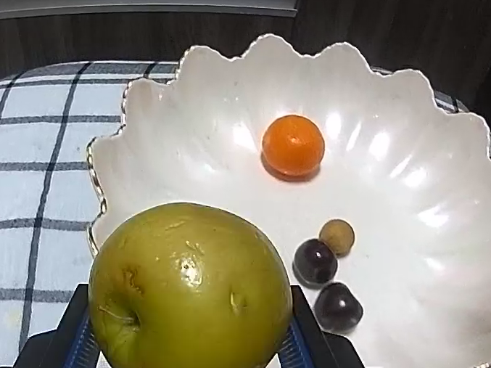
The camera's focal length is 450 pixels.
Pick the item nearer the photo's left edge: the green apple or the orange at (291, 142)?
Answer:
the green apple
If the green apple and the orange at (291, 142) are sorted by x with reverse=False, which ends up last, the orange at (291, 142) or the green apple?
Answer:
the orange
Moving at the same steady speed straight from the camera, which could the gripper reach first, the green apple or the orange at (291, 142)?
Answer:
the green apple
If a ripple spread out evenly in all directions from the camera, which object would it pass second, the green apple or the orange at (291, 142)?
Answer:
the orange
